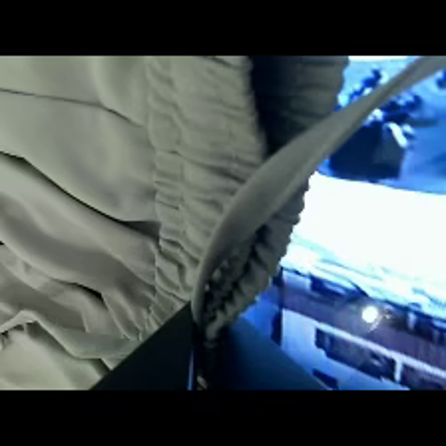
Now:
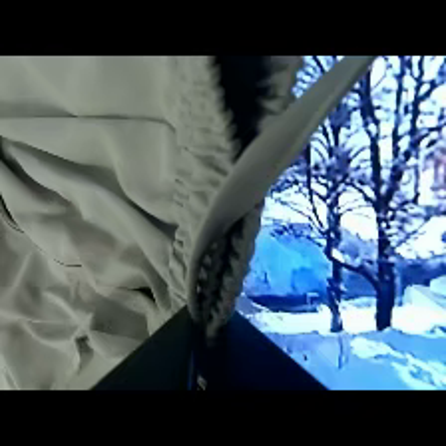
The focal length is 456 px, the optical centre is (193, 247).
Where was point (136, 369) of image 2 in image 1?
on the gripper
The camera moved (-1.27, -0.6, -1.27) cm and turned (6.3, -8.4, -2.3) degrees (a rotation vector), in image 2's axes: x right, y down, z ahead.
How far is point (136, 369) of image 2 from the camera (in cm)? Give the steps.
In image 1: it moves with the camera, so can't triangulate
Depth by eye ≈ 13.2 cm
